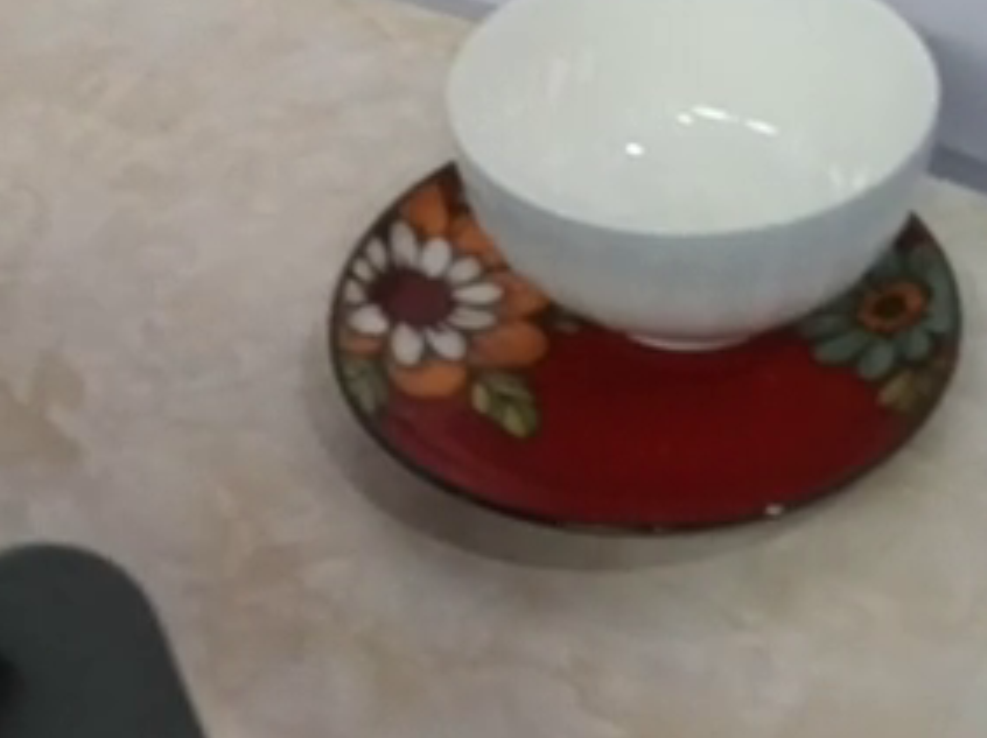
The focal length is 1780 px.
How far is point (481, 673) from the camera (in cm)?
40.1
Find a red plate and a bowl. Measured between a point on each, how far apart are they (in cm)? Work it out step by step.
Red plate: at (516, 403), depth ~ 44.5 cm
Bowl: at (694, 131), depth ~ 45.3 cm
Offset across the image ~ 8.9 cm
Depth offset = 45.3 - 44.5 = 0.8 cm
Total distance = sqrt(offset across the image**2 + depth offset**2) = sqrt(8.9**2 + 0.8**2) = 8.9 cm
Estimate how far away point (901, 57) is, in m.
0.41
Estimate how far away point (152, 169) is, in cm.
55.1
